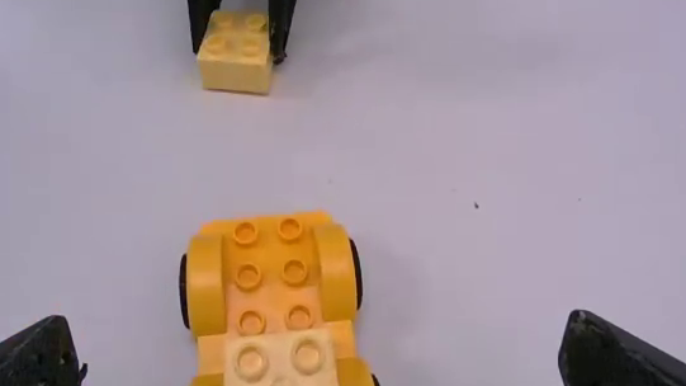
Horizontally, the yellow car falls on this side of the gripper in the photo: left
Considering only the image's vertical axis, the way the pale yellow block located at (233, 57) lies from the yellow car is up.
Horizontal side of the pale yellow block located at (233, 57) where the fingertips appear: right
